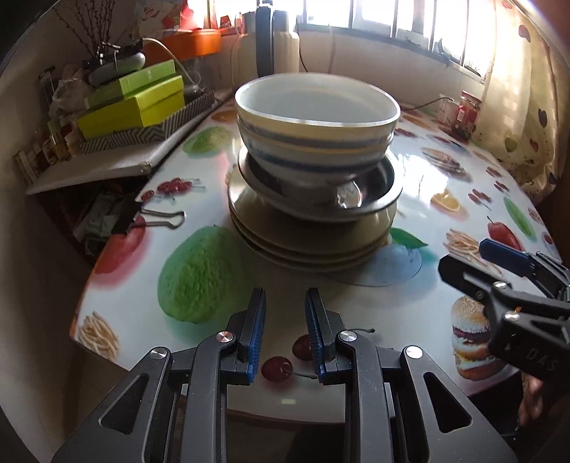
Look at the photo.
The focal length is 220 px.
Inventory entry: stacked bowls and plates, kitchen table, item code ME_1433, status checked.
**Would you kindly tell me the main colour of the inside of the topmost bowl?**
The inside of the topmost bowl is white.

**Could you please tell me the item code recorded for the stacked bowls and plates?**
The item code recorded for the stacked bowls and plates is ME_1433.

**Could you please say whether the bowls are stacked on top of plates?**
Yes, the bowls are stacked on top of plates.

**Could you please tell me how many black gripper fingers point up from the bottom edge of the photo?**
There are two black gripper fingers pointing up from the bottom edge.

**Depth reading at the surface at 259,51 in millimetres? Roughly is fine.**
Approximately 284 mm

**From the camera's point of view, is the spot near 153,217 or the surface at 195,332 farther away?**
The spot near 153,217

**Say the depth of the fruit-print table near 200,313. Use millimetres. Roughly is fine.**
Approximately 143 mm

